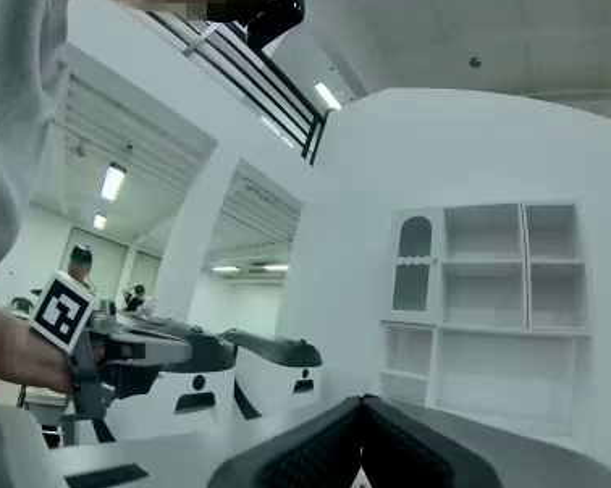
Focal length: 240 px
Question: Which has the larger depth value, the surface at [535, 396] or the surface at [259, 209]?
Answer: Probably the surface at [259, 209].

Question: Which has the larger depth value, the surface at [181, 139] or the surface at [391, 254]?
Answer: Probably the surface at [181, 139].

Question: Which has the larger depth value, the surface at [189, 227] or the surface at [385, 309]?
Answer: Probably the surface at [189, 227].

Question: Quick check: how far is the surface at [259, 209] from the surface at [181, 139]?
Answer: I'd say 4.2 feet.

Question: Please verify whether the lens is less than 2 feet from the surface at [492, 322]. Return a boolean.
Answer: false

